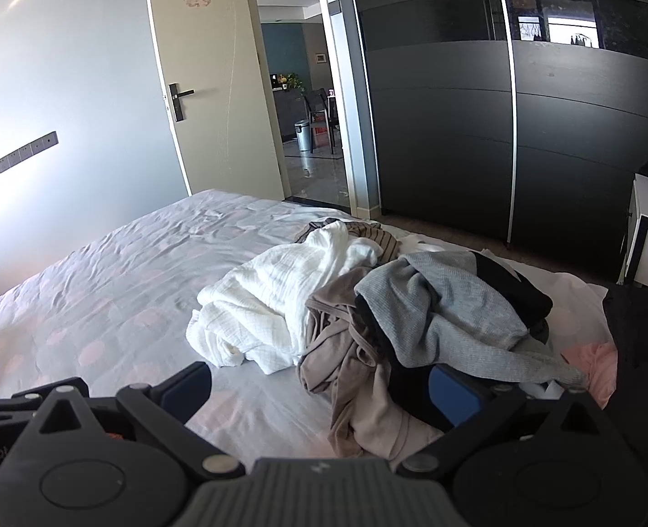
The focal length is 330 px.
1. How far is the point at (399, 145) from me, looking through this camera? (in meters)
1.84 m.
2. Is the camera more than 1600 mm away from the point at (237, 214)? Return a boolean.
False
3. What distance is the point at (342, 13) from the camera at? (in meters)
1.55 m.
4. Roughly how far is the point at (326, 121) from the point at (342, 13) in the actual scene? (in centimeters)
275 cm.
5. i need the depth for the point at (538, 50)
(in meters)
0.99 m.
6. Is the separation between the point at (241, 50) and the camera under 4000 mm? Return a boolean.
True
